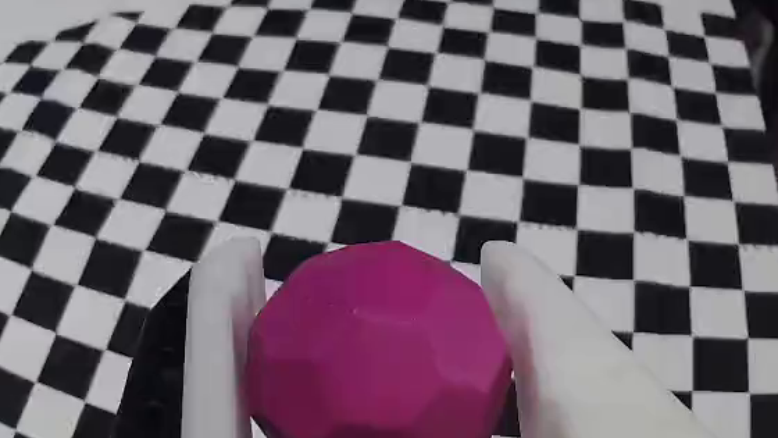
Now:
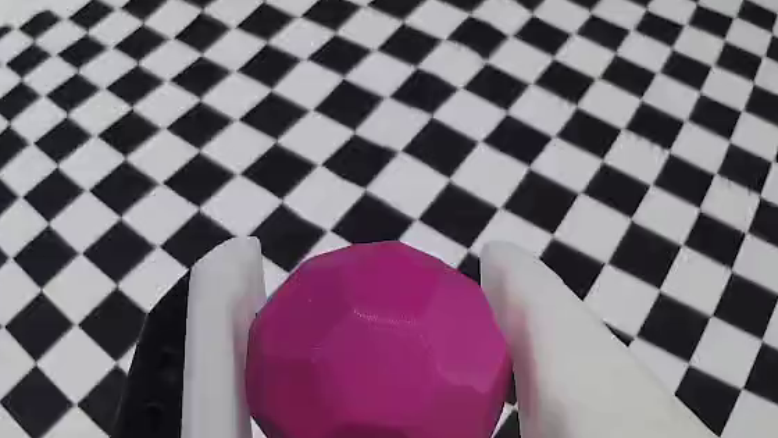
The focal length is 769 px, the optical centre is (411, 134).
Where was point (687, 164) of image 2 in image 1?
[253, 187]
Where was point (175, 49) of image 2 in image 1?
out of view
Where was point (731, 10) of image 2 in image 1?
[307, 3]
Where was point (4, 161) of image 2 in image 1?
out of view
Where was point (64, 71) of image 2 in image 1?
out of view
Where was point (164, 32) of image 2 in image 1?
out of view
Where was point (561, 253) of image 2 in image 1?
[134, 315]
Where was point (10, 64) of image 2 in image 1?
out of view
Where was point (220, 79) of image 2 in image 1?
out of view
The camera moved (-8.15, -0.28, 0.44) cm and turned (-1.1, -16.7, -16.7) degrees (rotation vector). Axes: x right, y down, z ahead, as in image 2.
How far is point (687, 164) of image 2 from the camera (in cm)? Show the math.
Same point in image 1: (253, 187)
Lens distortion: too large to triangulate
Depth ≈ 26.4 cm
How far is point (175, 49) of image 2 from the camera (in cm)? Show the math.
Same point in image 1: out of view, so can't triangulate
Depth ≈ 30.6 cm
